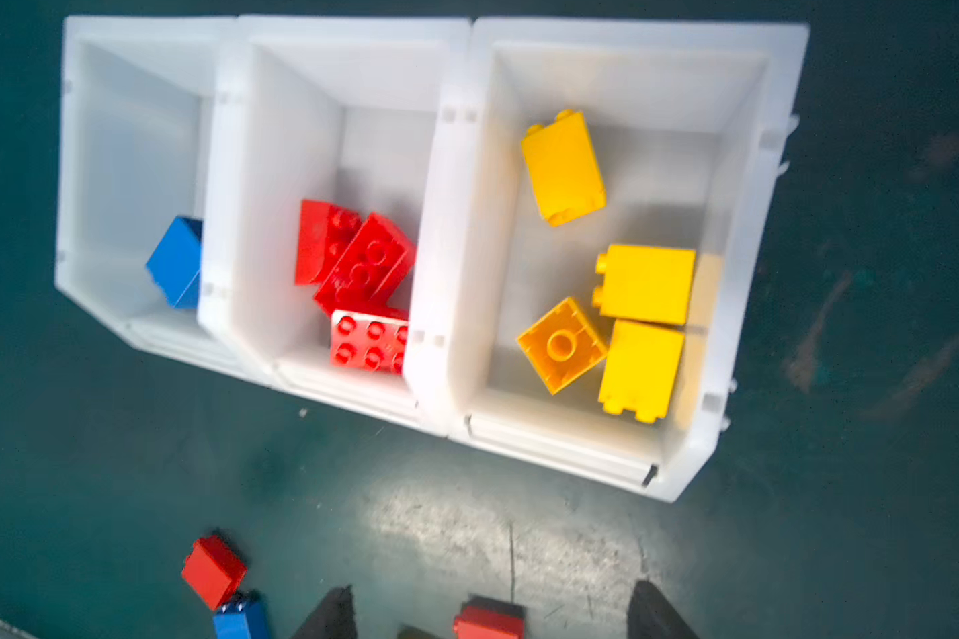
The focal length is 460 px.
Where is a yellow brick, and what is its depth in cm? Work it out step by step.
Pixel: (556, 146)
Endpoints: (530, 177), (595, 158)
Span in pixels = sqrt((595 - 530)**2 + (177 - 158)**2) = 68 px
Actual span ~ 3.1 cm
Distance from the camera = focal length * actual span / span in pixels = 460 * 3.1 / 68 = 21.0 cm
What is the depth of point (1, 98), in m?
0.381
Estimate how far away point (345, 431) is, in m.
0.308
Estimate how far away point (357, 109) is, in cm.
28.2
